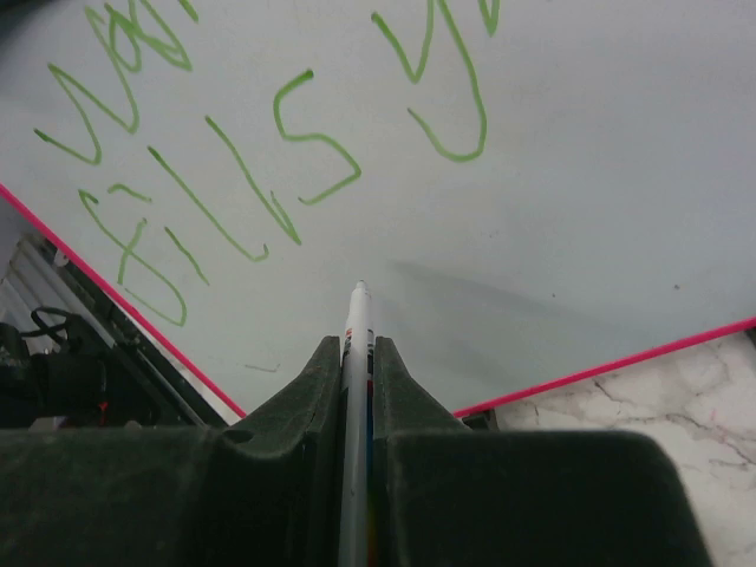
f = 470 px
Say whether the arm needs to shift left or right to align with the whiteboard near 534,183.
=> Right
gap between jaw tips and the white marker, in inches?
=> ~2.9 inches
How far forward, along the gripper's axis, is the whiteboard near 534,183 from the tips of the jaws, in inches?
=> ~3.0 inches
